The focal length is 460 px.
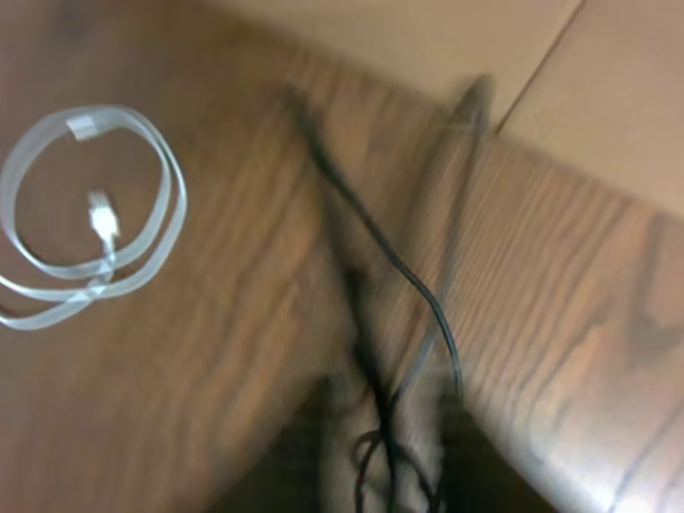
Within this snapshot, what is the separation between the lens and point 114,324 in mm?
321

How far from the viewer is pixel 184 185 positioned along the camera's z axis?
330 mm

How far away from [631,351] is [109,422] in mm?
348

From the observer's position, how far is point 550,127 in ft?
1.035

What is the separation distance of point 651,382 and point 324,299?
0.222 metres

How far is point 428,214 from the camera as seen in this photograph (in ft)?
1.031

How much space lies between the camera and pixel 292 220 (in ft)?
1.053

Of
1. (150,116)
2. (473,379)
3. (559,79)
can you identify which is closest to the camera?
(473,379)

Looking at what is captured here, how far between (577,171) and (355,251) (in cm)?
16.4

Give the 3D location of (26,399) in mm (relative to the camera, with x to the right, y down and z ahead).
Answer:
(-210, 95, 319)

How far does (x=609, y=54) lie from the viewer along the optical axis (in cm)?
31.9

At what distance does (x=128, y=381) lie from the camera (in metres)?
0.315

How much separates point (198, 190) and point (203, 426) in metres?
0.159

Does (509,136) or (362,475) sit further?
(509,136)

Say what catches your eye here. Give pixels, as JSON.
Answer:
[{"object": "coiled white cable", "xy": [86, 127]}]

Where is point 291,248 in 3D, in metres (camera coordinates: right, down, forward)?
(-0.034, -0.005, 0.318)

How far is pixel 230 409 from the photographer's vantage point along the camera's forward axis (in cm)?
30.7

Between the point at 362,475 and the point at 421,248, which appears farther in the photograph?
the point at 421,248
